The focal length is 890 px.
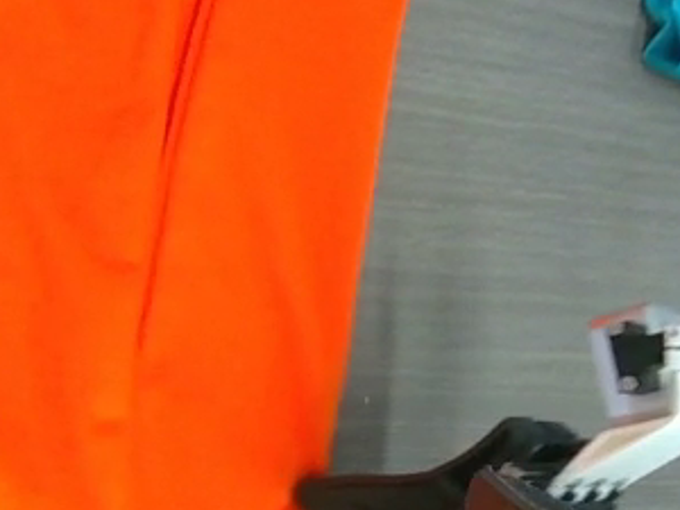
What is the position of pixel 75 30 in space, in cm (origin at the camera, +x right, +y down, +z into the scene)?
(-10.7, -9.0, 36.5)

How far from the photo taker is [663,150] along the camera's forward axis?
526 mm

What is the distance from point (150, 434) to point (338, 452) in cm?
9.5

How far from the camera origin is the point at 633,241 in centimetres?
51.2

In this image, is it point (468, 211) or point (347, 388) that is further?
point (468, 211)

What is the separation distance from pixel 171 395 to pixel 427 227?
0.508 feet

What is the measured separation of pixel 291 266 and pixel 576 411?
187 millimetres

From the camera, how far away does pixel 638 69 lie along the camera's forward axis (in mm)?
521

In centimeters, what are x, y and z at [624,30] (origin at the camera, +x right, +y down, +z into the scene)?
(15.1, -11.8, 51.8)

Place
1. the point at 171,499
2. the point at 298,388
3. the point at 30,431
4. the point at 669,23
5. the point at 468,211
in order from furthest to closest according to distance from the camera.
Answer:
the point at 669,23 > the point at 468,211 > the point at 298,388 > the point at 171,499 > the point at 30,431

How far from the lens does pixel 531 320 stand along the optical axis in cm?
47.5

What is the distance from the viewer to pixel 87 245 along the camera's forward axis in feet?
1.168

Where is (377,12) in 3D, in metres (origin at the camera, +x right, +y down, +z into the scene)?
(0.016, -0.110, 0.434)

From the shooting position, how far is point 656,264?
51.8 cm

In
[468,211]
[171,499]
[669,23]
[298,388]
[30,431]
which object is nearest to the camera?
[30,431]

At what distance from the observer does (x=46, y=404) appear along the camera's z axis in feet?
1.125

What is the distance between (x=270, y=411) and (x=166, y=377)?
0.051 m

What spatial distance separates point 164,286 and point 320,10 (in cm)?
14.5

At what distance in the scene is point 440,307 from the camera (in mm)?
450

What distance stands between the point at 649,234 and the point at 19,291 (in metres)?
0.344

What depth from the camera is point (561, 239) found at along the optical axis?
0.488 metres

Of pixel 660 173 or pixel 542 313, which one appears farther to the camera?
pixel 660 173

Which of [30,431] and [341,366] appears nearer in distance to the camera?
[30,431]
